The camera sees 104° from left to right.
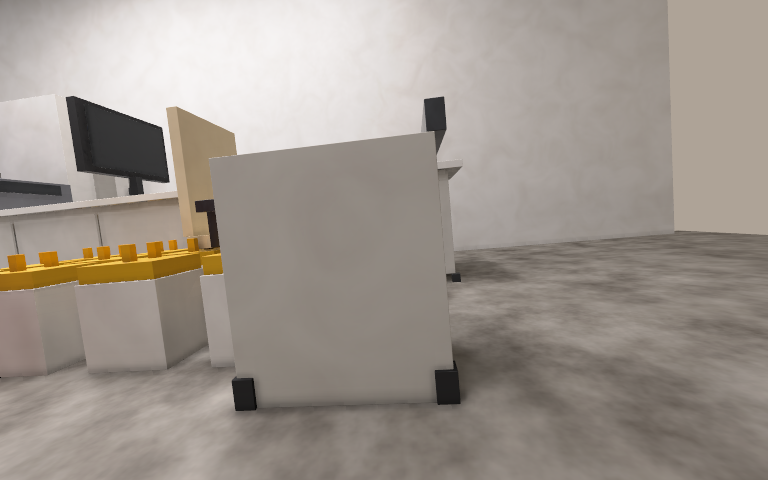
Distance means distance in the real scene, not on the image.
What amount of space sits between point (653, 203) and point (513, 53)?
2503 mm

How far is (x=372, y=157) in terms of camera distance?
773 millimetres

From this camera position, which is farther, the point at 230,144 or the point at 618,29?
the point at 618,29

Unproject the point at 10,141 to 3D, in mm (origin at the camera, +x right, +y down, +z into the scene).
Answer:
(-4259, -1123, 3476)

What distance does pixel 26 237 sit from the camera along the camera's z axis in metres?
2.528

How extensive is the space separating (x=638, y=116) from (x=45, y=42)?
7.973 metres

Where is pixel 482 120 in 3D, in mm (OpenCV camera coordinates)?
(1237, -1501, 3829)

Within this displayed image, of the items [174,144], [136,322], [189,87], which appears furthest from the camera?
[189,87]

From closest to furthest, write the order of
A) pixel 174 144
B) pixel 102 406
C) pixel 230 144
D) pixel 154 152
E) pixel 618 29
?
pixel 102 406 → pixel 174 144 → pixel 230 144 → pixel 154 152 → pixel 618 29

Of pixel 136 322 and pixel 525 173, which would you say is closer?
pixel 136 322

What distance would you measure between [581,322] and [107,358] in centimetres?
188.9

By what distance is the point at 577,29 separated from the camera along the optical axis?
3649 millimetres

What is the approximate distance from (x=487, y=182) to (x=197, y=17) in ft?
14.521

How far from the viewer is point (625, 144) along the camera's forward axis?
3693mm

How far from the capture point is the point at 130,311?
116.0cm

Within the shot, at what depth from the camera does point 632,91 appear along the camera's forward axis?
364.3cm

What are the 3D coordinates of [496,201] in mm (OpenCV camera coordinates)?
(1434, -491, 3885)

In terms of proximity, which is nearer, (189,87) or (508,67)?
(508,67)

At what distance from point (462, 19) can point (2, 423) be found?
15.816 ft

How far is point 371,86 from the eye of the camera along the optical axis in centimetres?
392.7

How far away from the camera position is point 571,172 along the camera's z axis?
377.5 centimetres

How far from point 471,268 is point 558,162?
2.160m

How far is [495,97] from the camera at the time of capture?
3794mm
